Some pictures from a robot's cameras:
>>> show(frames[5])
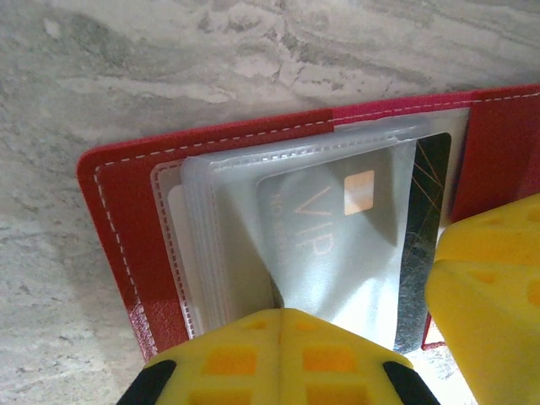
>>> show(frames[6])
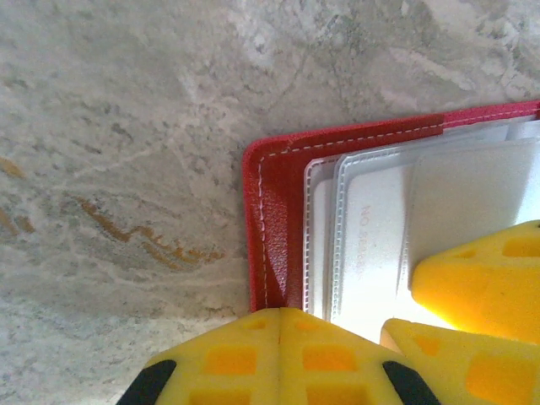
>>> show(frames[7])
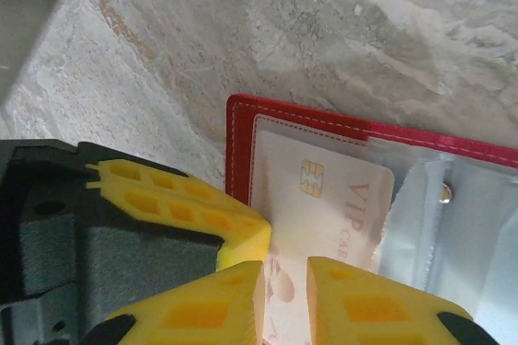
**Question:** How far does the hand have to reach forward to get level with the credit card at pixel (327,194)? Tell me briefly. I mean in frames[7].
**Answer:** About 2.9 cm, forward only.

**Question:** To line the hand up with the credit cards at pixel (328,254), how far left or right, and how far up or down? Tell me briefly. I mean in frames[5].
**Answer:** Translate 1.3 cm to the right and 2.2 cm up.

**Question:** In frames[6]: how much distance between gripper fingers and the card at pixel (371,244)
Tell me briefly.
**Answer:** 3.5 cm away.

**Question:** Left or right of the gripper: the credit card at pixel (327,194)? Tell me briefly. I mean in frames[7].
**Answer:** Right, I think.

